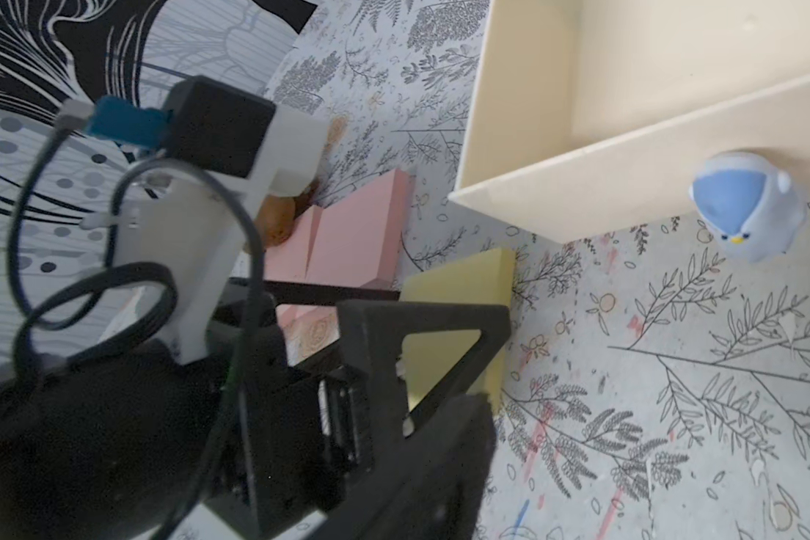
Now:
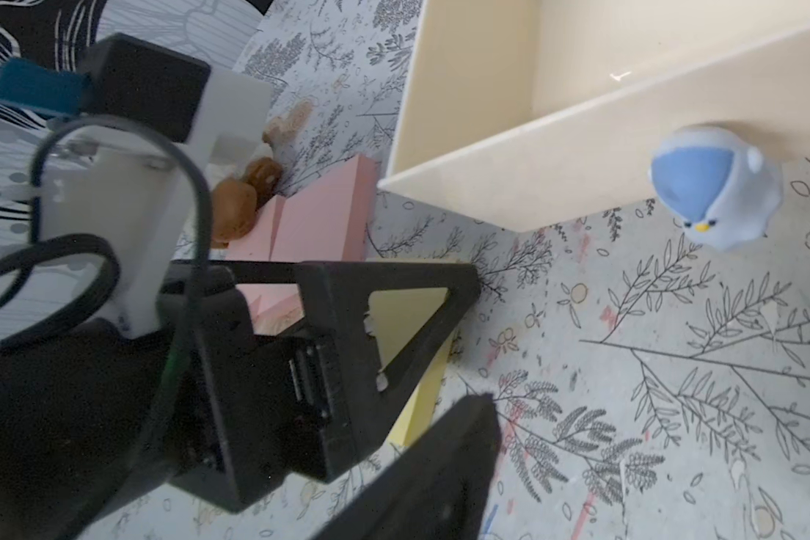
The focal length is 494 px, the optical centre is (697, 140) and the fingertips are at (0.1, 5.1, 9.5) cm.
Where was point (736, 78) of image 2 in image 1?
[770, 112]
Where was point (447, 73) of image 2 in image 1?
[502, 99]
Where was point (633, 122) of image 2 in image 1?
[676, 148]
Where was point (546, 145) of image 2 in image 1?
[595, 168]
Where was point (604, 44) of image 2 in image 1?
[640, 73]
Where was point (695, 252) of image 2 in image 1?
[717, 266]
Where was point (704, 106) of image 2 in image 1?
[740, 135]
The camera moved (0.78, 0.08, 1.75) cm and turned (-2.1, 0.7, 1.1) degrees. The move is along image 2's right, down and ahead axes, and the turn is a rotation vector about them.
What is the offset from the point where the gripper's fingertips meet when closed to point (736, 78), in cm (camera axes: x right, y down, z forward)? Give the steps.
In image 1: (770, 112)
Lens distortion: small
Without the rotation = (770, 112) rotated by (2.1, -0.7, -1.1) degrees = (763, 93)
Shift in x = 763 - 736 = 27 px
Pixels from centre = 763 - 697 = 66 px
Depth = (focal length × move right - pixels from centre × move ahead) / shift = (494 × 0.78 - 66 × 1.75) / 27 = (385.32 - 115.5) / 27 = 269.82 / 27 = 10.0 cm
Right of the camera = (x - centre x) × depth / focal length = (736 - 697) × 10.0 / 494 = 0.8 cm
Down from the camera = (y - centre y) × depth / focal length = (78 - 140) × 10.0 / 494 = -1.3 cm
From the fingertips = (right, down, depth) - fingertips = (0.8, -1.3, 10.0) - (0.1, 5.1, 9.5) = (0.7, -6.4, 0.5) cm
If I closed now, would that point be between the fingertips? no
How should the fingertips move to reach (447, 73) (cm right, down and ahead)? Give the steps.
In image 1: (502, 99)
Lens distortion: small
Without the rotation = (502, 99) rotated by (2.1, -0.7, -1.1) degrees = (493, 84)
Shift in x = 493 - 447 = 46 px
Pixels from centre = 493 - 697 = -204 px
Depth = (focal length × move right - pixels from centre × move ahead) / shift = (494 × 0.78 - (-204) × 1.75) / 46 = (385.32 - (-357)) / 46 = 742.32 / 46 = 16.1 cm
Right of the camera = (x - centre x) × depth / focal length = (447 - 697) × 16.1 / 494 = -8.1 cm
Down from the camera = (y - centre y) × depth / focal length = (73 - 140) × 16.1 / 494 = -2.2 cm
From the fingertips = (right, down, depth) - fingertips = (-8.1, -2.2, 16.1) - (0.1, 5.1, 9.5) = (-8.2, -7.3, 6.6) cm
If I closed now, would that point be between the fingertips? no
